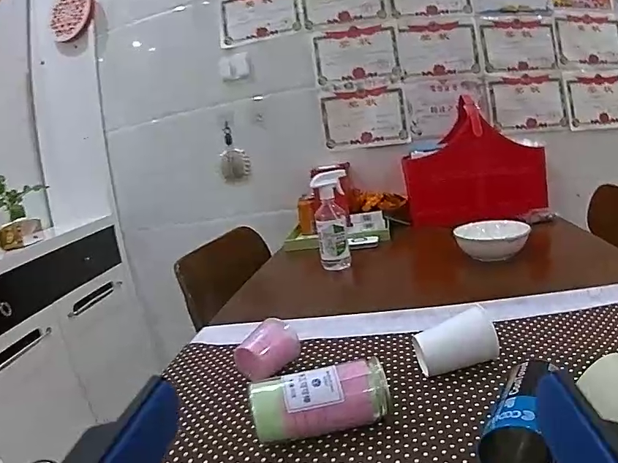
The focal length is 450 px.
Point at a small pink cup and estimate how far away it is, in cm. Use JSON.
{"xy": [266, 347], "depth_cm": 55.1}
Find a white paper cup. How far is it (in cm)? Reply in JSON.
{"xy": [455, 342], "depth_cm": 50.1}
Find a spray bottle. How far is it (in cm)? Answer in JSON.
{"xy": [332, 232], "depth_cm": 98.2}
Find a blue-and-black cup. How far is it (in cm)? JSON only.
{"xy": [517, 433], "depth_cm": 31.5}
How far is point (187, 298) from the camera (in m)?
0.926
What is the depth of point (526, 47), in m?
1.294
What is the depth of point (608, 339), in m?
0.519
